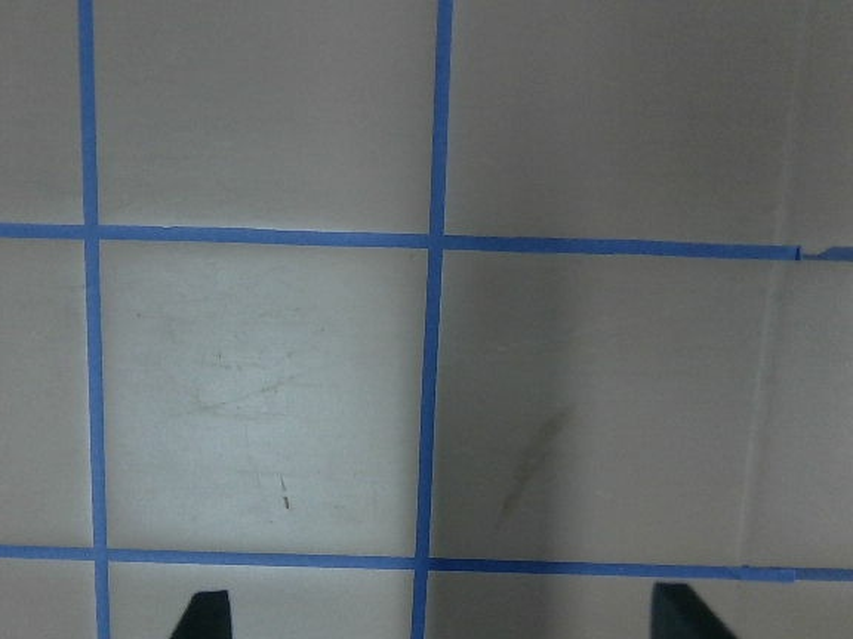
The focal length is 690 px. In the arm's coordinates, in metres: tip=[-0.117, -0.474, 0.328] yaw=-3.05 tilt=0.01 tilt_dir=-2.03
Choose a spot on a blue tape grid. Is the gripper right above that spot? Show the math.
Blue tape grid: at (91, 232)
Where the gripper would land: (401, 387)
Gap right in the picture ≈ -0.216 m
Gap up in the picture ≈ 0.116 m
Picture right, in the arm's axes = (cos(yaw), sin(yaw)) = (cos(-3.05), sin(-3.05)) = (-0.996, -0.091)
Picture up, in the arm's axes = (-sin(yaw), cos(yaw)) = (0.091, -0.996)
Move = gap right × picture right + gap up × picture up = -0.216 × (-0.996, -0.091) + 0.116 × (0.091, -0.996) = (0.226, -0.096) m
New position = tip + move = (-0.117, -0.474) + (0.226, -0.096) = (0.109, -0.570) m
Distance to move = √(0.226² + (-0.096)²) = 0.246 m
Lined up (within 0.02 m)? 0.246 ≥ 0.02, so no
